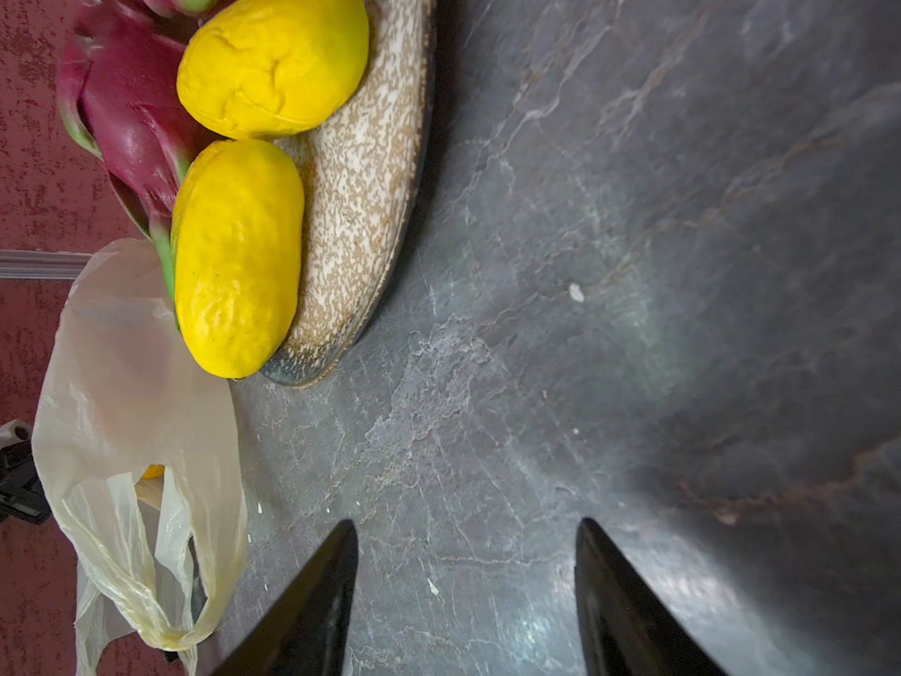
[request] Which side border of the image, right or left, has less space between it and the small yellow fruit at (153, 470)?
[reply] Left
[request] Which side, left or right, should the arm veer to avoid clipping the small yellow fruit at (153, 470)?
[reply] Right
